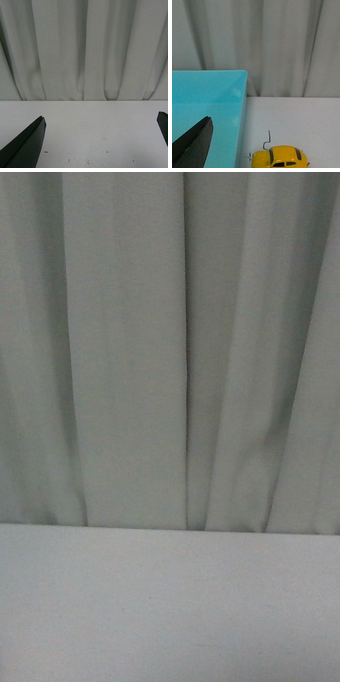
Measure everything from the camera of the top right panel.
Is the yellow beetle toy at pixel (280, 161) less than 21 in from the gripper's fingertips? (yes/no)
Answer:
yes
